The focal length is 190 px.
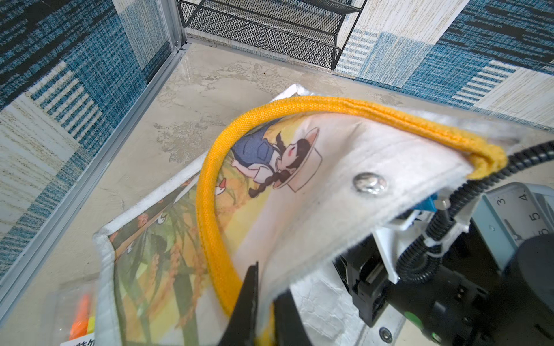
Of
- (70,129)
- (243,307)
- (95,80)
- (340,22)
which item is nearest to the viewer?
(243,307)

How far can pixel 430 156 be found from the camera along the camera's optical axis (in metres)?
0.076

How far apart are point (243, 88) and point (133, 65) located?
25.0cm

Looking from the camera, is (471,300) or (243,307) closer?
(243,307)

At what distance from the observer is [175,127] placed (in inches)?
15.09

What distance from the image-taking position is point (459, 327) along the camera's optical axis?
0.475ft

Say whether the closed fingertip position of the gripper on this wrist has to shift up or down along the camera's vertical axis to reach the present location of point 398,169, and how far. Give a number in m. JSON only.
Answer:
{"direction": "up", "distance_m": 0.050}

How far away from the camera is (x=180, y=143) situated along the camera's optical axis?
1.204ft

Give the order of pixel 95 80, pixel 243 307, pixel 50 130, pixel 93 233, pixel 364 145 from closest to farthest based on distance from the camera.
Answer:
pixel 243 307
pixel 364 145
pixel 93 233
pixel 50 130
pixel 95 80

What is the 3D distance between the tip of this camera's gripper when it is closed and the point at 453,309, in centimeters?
16.1

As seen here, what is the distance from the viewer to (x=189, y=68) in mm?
473

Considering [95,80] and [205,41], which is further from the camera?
[205,41]

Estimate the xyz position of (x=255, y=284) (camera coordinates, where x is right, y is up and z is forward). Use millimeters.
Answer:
(-5, -44, 77)

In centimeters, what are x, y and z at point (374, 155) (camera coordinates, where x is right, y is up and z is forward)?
(4.5, 0.5, 8.2)

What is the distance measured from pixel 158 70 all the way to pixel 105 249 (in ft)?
1.447

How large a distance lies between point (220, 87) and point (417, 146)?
0.444m

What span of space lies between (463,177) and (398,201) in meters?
0.027

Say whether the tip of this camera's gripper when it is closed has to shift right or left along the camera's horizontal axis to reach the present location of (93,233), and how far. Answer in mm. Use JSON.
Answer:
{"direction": "left", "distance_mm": 249}

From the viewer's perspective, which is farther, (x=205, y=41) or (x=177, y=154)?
(x=205, y=41)

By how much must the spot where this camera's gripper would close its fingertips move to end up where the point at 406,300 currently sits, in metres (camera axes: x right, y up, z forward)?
(0.120, -0.058, 0.072)

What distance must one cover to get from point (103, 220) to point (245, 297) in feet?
1.048

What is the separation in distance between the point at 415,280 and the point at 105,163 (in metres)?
0.461

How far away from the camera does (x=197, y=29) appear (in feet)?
1.344

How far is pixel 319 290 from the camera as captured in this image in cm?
25.3

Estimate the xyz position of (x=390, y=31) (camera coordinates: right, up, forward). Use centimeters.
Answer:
(28.7, 29.9, 45.3)

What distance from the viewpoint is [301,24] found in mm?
464

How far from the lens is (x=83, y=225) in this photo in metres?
0.281
